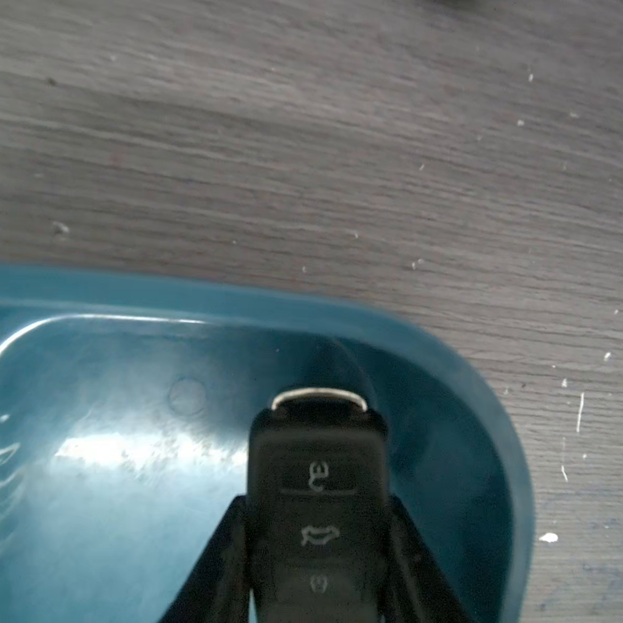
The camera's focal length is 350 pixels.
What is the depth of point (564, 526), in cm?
15.3
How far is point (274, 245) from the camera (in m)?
0.115
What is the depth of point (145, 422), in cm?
11.1
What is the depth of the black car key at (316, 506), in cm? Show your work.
True span ≈ 3.0 cm
Edge pixels: (246, 506), (389, 506)
Apparent span = 389 − 246 = 143 px
Distance = focal length × true span ÷ apparent span = 350 × 3.0 ÷ 143 = 7.3 cm
